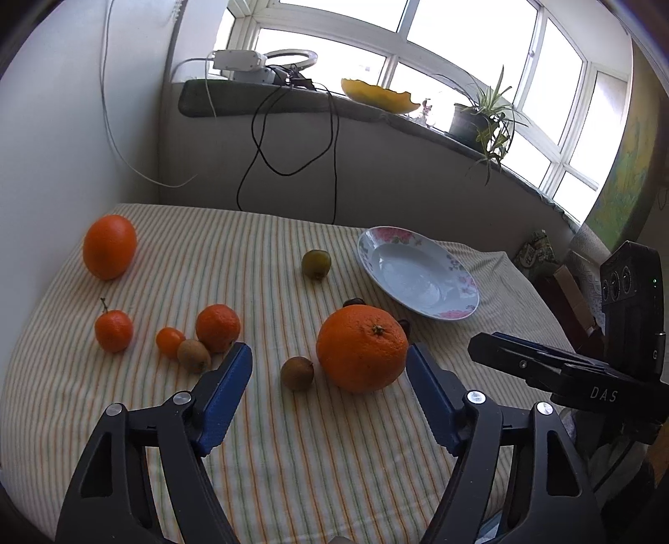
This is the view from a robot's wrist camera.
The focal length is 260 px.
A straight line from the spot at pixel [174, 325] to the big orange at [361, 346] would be 0.161 m long.
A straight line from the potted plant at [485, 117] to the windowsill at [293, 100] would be 0.449 m long.
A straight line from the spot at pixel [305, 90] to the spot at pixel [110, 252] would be 0.446 m long.
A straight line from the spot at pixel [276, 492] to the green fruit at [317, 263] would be 0.222 m long.
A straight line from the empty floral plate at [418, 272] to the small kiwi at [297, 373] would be 0.241 m long.
